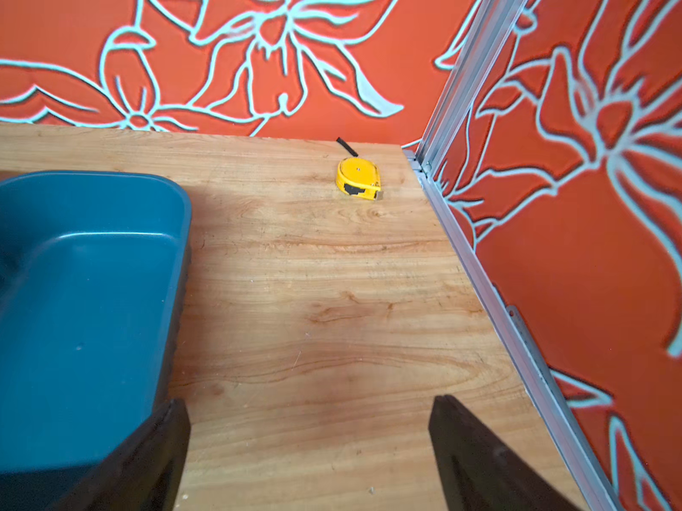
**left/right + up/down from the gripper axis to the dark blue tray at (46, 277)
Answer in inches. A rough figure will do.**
Left 9in, then down 2in

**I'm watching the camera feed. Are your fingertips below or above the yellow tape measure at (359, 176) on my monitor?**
Below

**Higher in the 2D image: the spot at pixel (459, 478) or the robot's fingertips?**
The robot's fingertips

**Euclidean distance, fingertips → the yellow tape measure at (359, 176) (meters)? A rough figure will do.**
0.32m

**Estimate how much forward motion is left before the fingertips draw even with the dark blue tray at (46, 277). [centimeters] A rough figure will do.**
15cm

